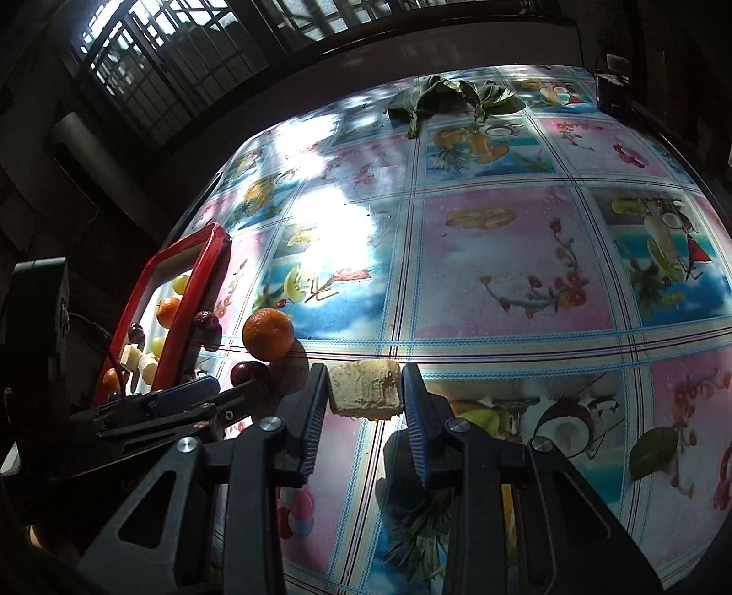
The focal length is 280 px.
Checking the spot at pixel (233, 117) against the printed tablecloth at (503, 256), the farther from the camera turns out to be the spot at pixel (233, 117).
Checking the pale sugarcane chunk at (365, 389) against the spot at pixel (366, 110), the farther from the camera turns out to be the spot at pixel (366, 110).
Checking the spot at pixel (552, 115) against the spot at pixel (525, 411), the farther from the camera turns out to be the spot at pixel (552, 115).
